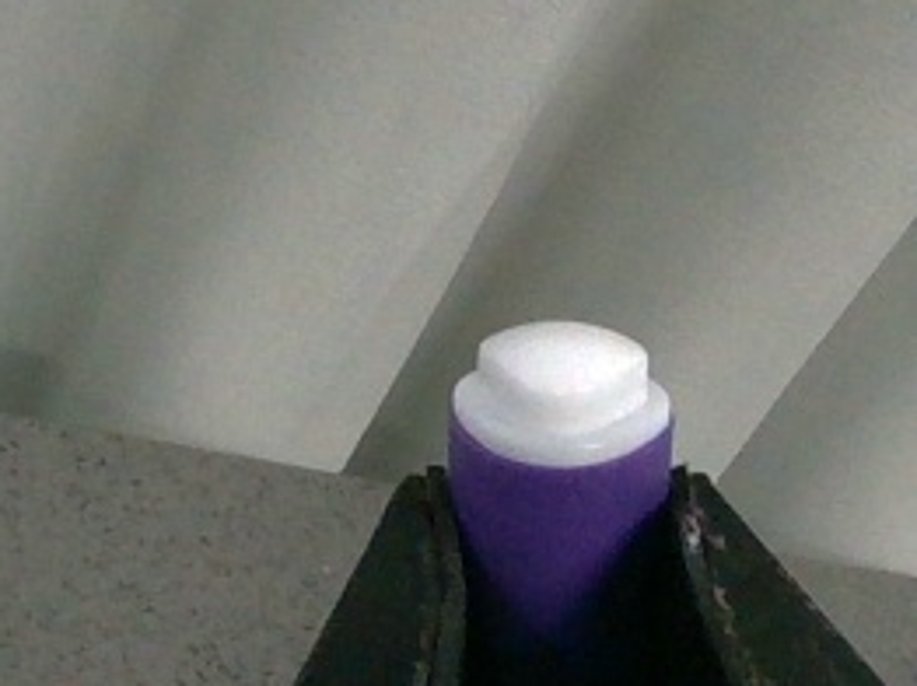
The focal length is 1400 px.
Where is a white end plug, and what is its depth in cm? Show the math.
Location: (561, 386)
Endpoints: (456, 395), (666, 395)
Apparent span = 666 - 456 = 210 px
Physical span ~ 1.4 cm
Depth = focal length * physical span / apparent span = 1400 * 1.4 / 210 = 9.3 cm
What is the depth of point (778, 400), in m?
0.53
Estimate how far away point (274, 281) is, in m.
0.42
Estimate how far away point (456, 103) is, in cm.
39.0
